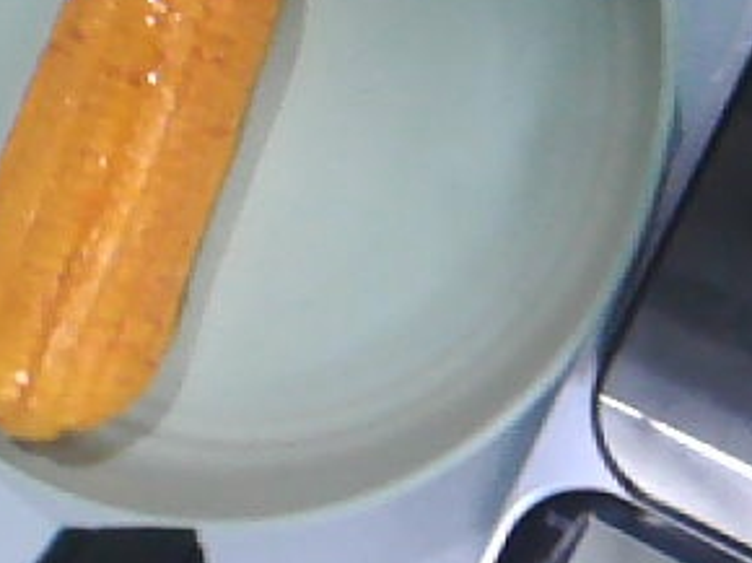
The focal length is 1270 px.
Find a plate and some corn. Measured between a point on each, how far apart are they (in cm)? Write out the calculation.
Plate: at (436, 203), depth ≈ 27.7 cm
Corn: at (60, 320), depth ≈ 25.5 cm
Difference across the image ≈ 7.7 cm
Depth difference = 27.7 − 25.5 = 2.2 cm
Total distance = √(difference across the image² + depth difference²) = √(7.7² + 2.2²) = 8.0 cm
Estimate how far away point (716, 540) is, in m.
0.24
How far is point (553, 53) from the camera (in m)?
0.27
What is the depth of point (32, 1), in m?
0.29
